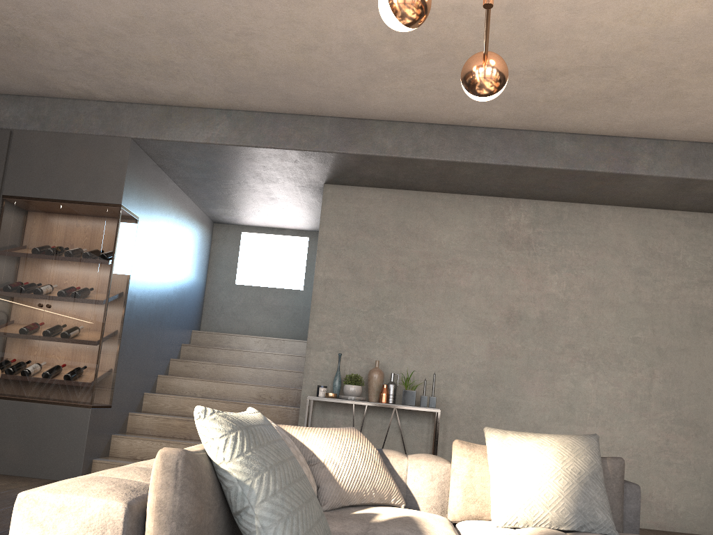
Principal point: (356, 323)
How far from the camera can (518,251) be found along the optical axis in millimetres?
5468

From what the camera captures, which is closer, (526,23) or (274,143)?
(526,23)

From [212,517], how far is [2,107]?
16.5 ft

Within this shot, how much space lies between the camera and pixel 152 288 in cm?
570

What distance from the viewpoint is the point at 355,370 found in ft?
17.8

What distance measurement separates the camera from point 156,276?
227 inches

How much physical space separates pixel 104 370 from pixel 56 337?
44cm

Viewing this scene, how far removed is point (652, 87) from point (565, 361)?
7.46ft

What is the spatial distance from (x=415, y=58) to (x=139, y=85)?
7.16 feet

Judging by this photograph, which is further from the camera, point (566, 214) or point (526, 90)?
point (566, 214)

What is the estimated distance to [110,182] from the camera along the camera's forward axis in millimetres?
4962

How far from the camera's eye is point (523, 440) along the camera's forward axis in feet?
9.11

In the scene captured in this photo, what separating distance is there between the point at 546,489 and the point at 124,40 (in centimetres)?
382

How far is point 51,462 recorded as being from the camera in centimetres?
470

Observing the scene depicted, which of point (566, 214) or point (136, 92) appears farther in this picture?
point (566, 214)

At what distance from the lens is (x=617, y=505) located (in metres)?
2.76

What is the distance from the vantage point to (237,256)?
7.32 m

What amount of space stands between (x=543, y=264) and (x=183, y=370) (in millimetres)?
3680

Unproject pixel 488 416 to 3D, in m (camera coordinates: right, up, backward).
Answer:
(1.14, -0.80, -5.30)

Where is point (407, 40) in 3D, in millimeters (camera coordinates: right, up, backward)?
(316, 1753, -3798)

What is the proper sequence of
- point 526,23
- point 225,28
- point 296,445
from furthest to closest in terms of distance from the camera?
point 225,28
point 526,23
point 296,445

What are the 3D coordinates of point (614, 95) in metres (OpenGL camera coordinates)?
(1.77, 1.56, -4.21)

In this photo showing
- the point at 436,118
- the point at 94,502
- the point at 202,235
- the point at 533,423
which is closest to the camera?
the point at 94,502
